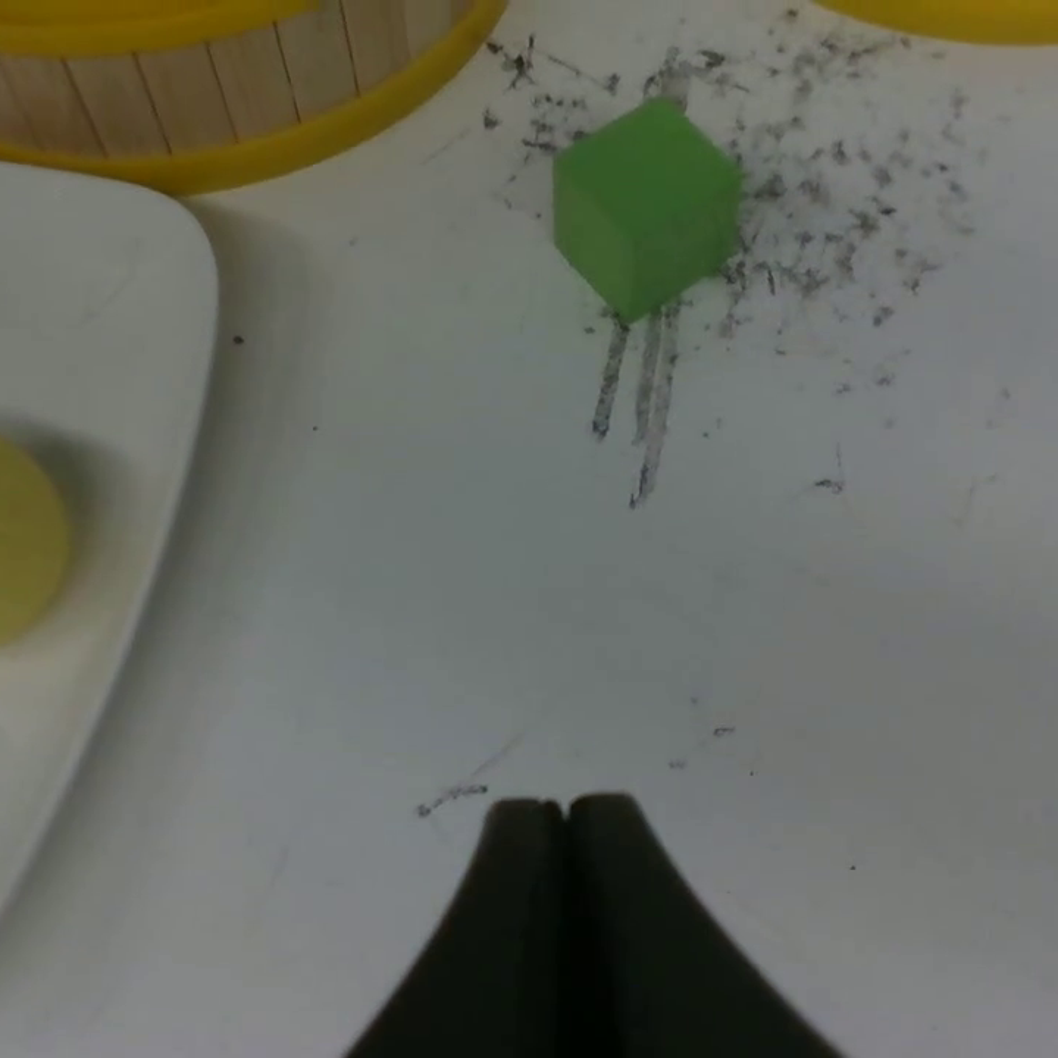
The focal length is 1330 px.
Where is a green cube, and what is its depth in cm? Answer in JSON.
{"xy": [644, 178], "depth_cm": 32.5}
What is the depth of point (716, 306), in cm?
34.9
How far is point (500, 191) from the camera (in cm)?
36.9
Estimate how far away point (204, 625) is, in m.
0.316
